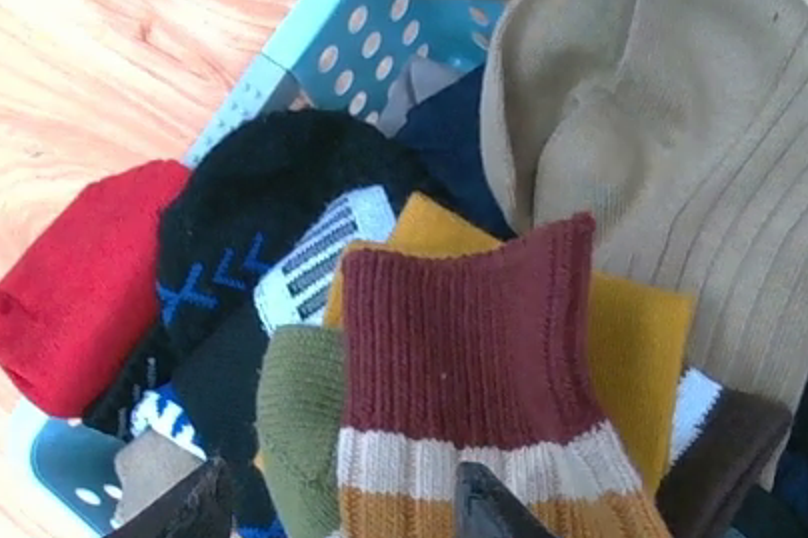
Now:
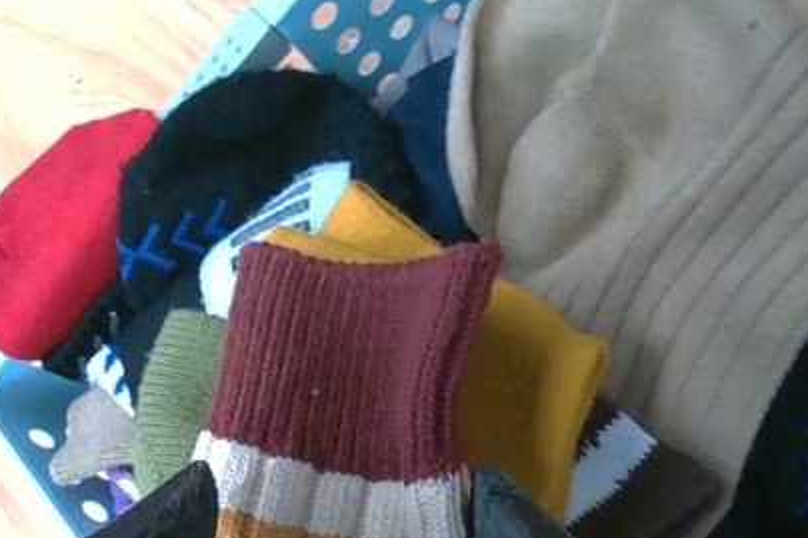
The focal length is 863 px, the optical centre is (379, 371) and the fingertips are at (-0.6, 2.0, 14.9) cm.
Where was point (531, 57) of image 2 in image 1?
[549, 71]
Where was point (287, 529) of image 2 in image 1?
[445, 503]
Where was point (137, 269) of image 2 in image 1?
[180, 310]
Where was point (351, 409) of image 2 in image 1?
[475, 387]
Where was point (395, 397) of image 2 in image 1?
[517, 370]
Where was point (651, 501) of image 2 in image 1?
[735, 434]
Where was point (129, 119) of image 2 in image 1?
[151, 169]
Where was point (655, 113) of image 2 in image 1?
[676, 105]
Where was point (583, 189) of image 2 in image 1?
[613, 180]
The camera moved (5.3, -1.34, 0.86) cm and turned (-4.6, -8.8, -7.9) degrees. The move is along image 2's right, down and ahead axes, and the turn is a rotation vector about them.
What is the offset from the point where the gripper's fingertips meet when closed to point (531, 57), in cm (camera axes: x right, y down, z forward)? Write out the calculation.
Match in image 1: (549, 71)
Lens distortion: small
Corrected for the turn = (549, 71) rotated by (4.6, 8.8, 7.9) degrees = (749, 13)
Disparity in x = 749 − 531 = 218 px
Pixels from centre = 749 − 379 = 370 px
Depth = (focal length × move right − pixels from centre × move ahead) ÷ disparity = (863 × 5.3 − 370 × 0.86) ÷ 218 = (4573.9 − 318.2) ÷ 218 = 4255.7 ÷ 218 = 19.5 cm
Right of the camera = (x − centre x) × depth ÷ focal length = (531 − 379) × 19.5 ÷ 863 = 3.4 cm
Down from the camera = (y − centre y) × depth ÷ focal length = (57 − 371) × 19.5 ÷ 863 = -7.1 cm
Offset = (right, down, depth) − fingertips = (3.4, -7.1, 19.5) − (-0.6, 2.0, 14.9) = (4.0, -9.1, 4.6) cm
Would closing now pinch that exact spot? no
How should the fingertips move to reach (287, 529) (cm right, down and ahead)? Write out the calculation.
Match in image 1: (445, 503)
Lens distortion: small
Corrected for the turn = (445, 503) rotated by (4.6, 8.8, 7.9) degrees = (565, 452)
Disparity in x = 565 − 287 = 278 px
Pixels from centre = 565 − 379 = 186 px
Depth = (focal length × move right − pixels from centre × move ahead) ÷ disparity = (863 × 5.3 − 186 × 0.86) ÷ 278 = (4573.9 − 159.96) ÷ 278 = 4413.94 ÷ 278 = 15.9 cm
Right of the camera = (x − centre x) × depth ÷ focal length = (287 − 379) × 15.9 ÷ 863 = -1.7 cm
Down from the camera = (y − centre y) × depth ÷ focal length = (529 − 371) × 15.9 ÷ 863 = 2.9 cm
Offset = (right, down, depth) − fingertips = (-1.7, 2.9, 15.9) − (-0.6, 2.0, 14.9) = (-1.1, 0.9, 1.0) cm
Would closing now pinch that exact spot? maybe
